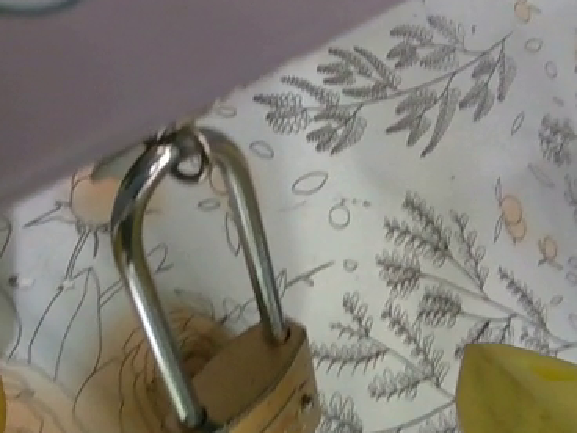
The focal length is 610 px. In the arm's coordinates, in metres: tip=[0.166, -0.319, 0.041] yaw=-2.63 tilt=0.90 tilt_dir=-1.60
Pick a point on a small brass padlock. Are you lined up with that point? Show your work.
Small brass padlock: at (251, 421)
Going straight down, the gripper lands at: (198, 376)
Gap right in the picture: about 0.009 m
Gap up in the picture: about -0.007 m
Picture right, in the arm's axes = (cos(yaw), sin(yaw)) = (cos(-2.63), sin(-2.63)) = (-0.872, -0.490)
Picture up, in the arm's axes = (-sin(yaw), cos(yaw)) = (0.490, -0.872)
Move = gap right * picture right + gap up * picture up = 0.009 * (-0.872, -0.490) + (-0.007) * (0.490, -0.872) = (-0.011, 0.002) m
Goal = tip + move = (0.166, -0.319) + (-0.011, 0.002) = (0.155, -0.317) m
Distance to move = sqrt((-0.011)^2 + 0.002^2) = 0.011 m
Lined up (within 0.02 m)? 0.011 < 0.02, so yes
